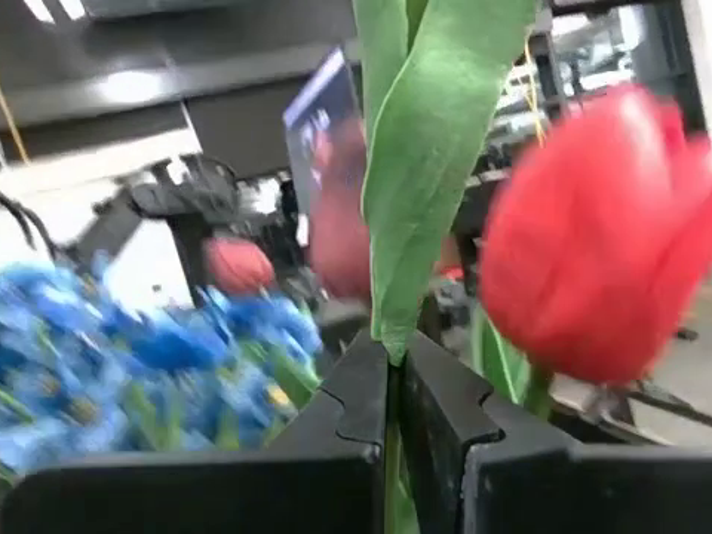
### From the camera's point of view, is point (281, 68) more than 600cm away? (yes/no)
no

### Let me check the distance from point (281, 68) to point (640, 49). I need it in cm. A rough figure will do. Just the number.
336

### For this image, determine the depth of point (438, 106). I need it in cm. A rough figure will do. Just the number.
8

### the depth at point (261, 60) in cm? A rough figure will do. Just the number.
331

